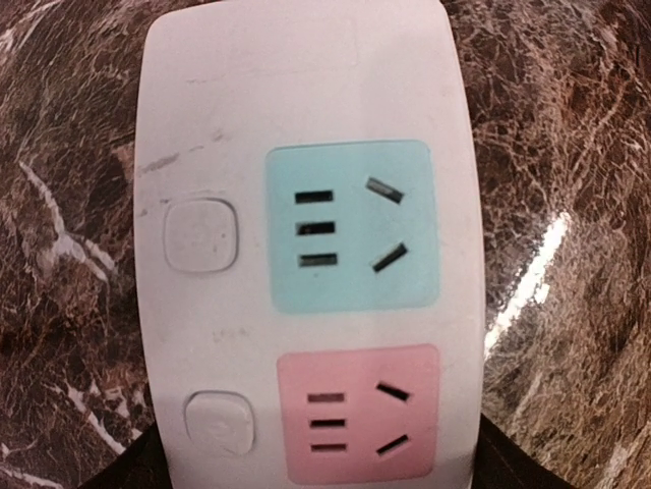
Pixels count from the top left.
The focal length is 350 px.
Which one is deeper in the image, the point at (x=601, y=176) or the point at (x=313, y=14)?
A. the point at (x=601, y=176) B. the point at (x=313, y=14)
A.
Range to the point at (x=334, y=304)?
A. 0.048 m B. 0.098 m C. 0.141 m D. 0.068 m
D.
What's the depth to the point at (x=318, y=314)?
A. 0.110 m B. 0.068 m
B.
